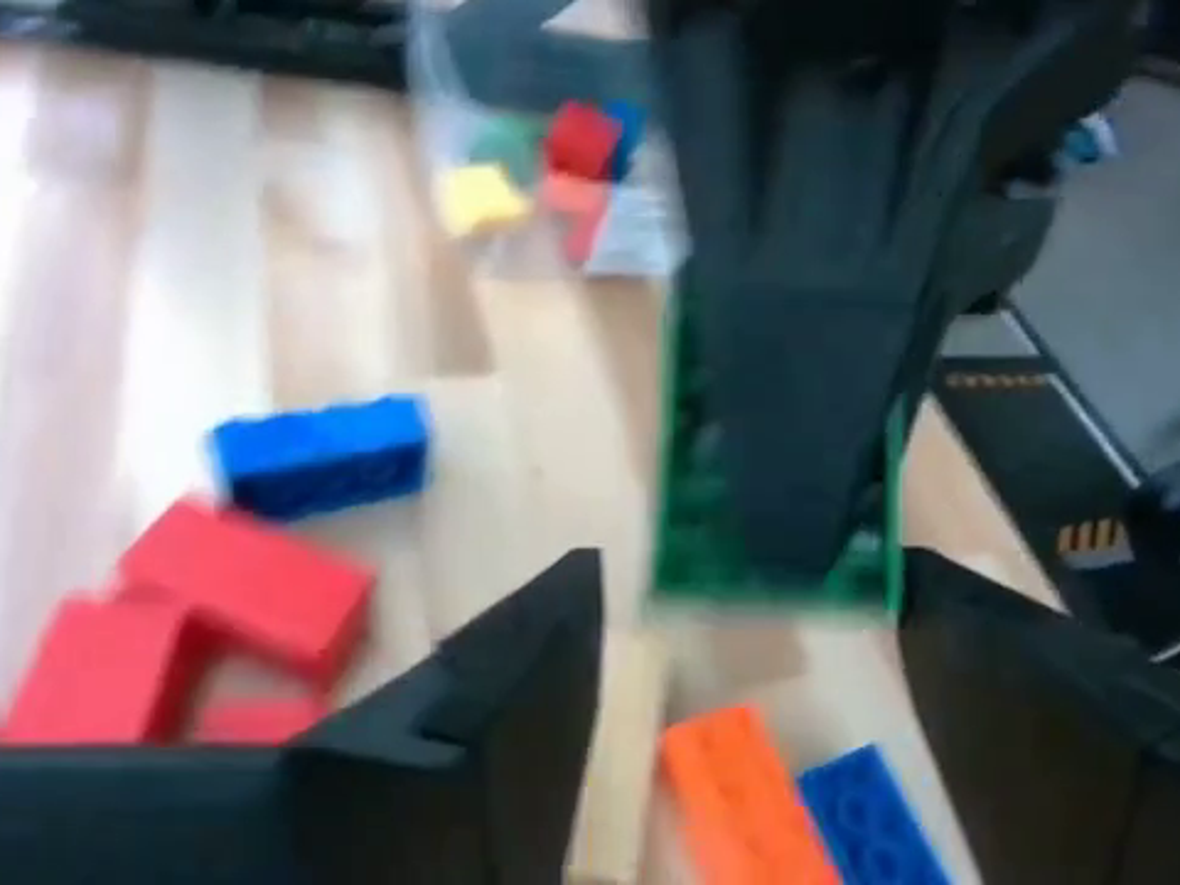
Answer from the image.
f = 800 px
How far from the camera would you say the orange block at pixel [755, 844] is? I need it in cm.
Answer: The orange block at pixel [755, 844] sits about 22.7 cm away.
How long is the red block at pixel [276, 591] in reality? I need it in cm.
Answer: I make the red block at pixel [276, 591] about 6.4 cm.
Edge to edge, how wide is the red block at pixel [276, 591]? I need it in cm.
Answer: I'd say 3.2 cm.
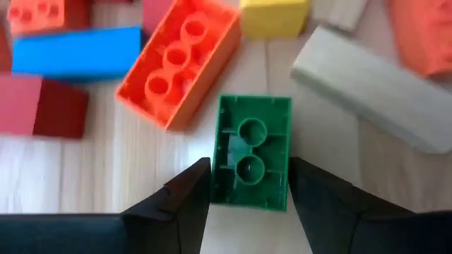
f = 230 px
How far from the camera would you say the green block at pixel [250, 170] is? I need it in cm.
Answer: The green block at pixel [250, 170] sits about 9.7 cm away.
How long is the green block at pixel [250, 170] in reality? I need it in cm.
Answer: I make the green block at pixel [250, 170] about 4.6 cm.
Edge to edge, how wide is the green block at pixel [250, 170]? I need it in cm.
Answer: I'd say 3.1 cm.
